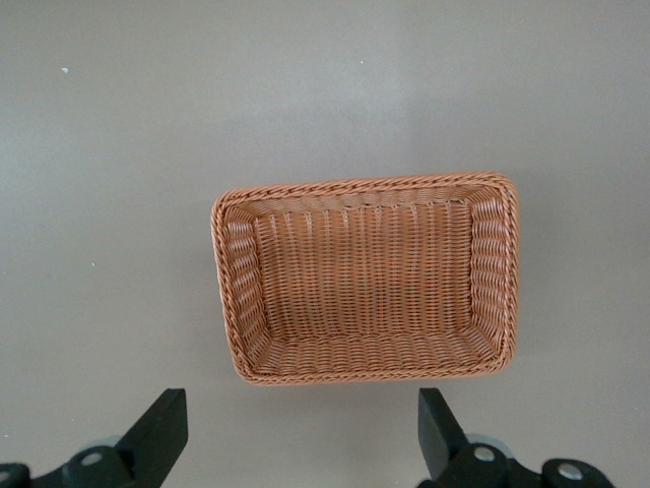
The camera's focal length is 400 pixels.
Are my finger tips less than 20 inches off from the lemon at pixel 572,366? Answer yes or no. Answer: Not in the image.
Is there an empty brown wicker basket in view? Answer yes or no. Answer: Yes.
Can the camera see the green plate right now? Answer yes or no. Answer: No.
